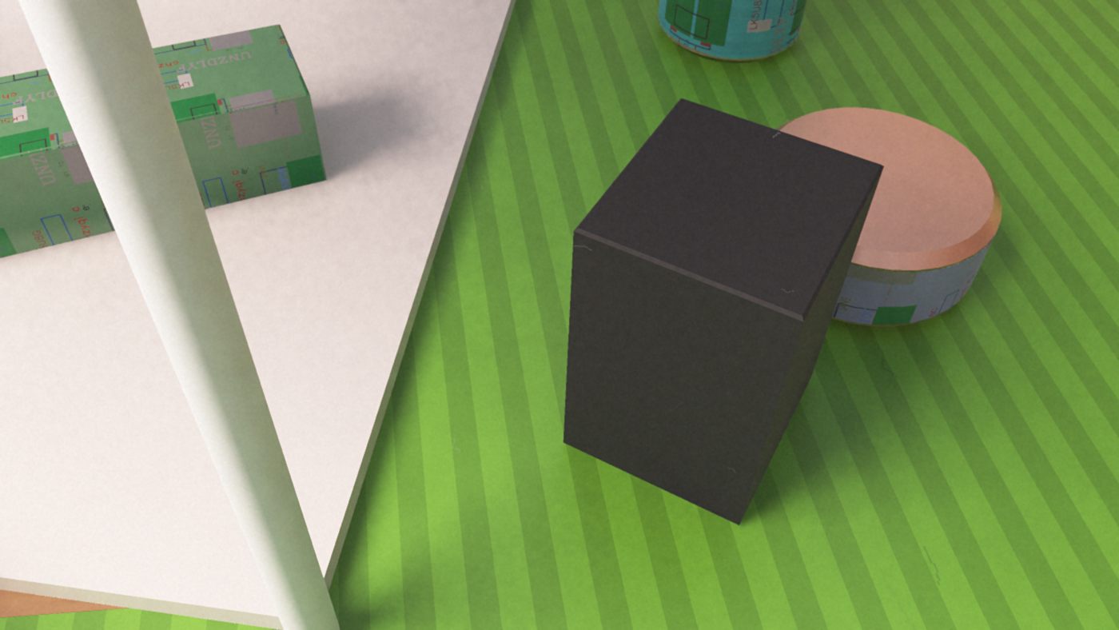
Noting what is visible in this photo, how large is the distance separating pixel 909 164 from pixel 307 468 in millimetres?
225

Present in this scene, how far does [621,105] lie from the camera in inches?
16.44

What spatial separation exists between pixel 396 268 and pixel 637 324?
0.396 ft

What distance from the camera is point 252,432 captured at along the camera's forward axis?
18.2 centimetres

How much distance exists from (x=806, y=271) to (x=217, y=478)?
0.567 feet

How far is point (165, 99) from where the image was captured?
0.133m

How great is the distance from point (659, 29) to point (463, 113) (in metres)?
0.118

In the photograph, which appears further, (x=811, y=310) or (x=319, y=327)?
(x=319, y=327)

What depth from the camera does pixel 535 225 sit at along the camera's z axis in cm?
36.6

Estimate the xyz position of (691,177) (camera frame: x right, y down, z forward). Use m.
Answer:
(0.033, -0.035, 0.247)

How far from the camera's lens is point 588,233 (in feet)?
0.763

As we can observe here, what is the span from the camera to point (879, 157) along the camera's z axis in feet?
1.122

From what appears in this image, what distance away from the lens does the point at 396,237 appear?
13.68 inches

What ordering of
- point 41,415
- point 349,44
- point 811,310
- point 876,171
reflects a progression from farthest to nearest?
point 349,44 → point 41,415 → point 876,171 → point 811,310

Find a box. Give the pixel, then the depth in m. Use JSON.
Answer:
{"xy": [707, 301], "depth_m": 0.227}

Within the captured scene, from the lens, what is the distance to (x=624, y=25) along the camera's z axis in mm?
461

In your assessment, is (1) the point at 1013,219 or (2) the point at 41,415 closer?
(2) the point at 41,415

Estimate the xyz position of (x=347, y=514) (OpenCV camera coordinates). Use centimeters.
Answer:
(-6.0, 5.6, 27.5)
